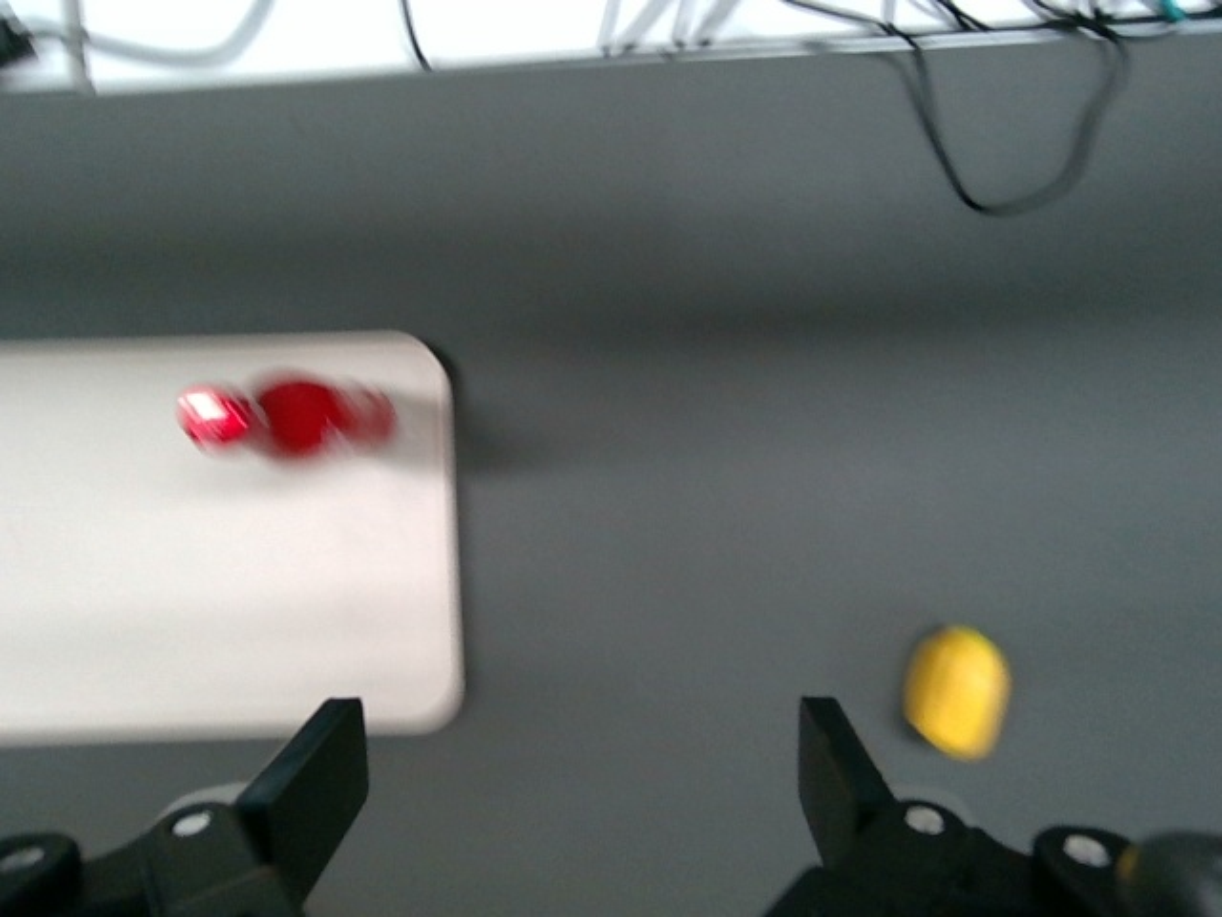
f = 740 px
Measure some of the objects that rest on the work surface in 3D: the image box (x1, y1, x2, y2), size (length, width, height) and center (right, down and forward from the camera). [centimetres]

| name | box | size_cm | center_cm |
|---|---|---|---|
| yellow object | [905, 627, 1010, 760] | [9.1, 7.3, 3.7] | [24.0, 16.3, 49.4] |

